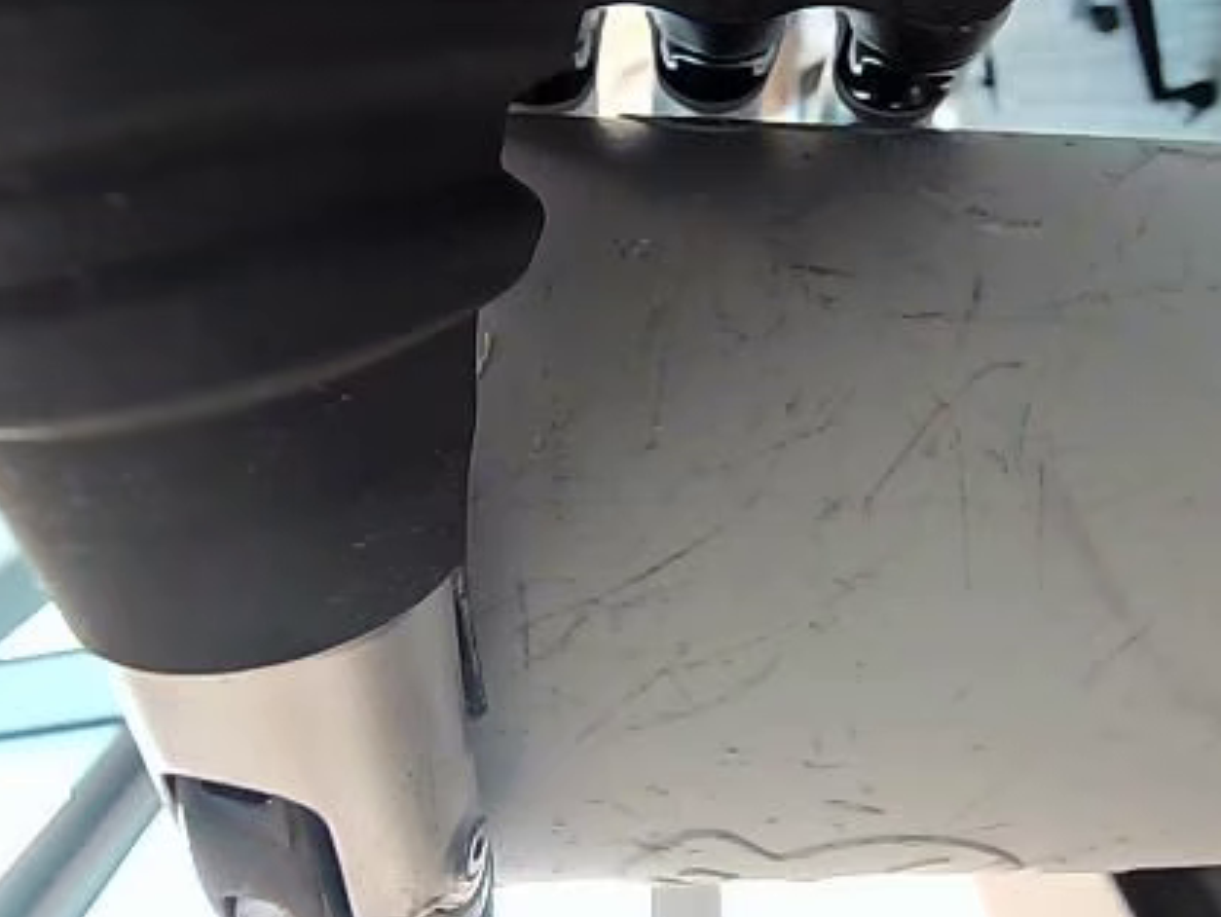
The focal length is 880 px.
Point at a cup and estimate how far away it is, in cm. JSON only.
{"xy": [1000, 518], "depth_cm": 7.6}
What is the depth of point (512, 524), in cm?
7.5
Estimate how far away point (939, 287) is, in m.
0.078
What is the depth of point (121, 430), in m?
0.051
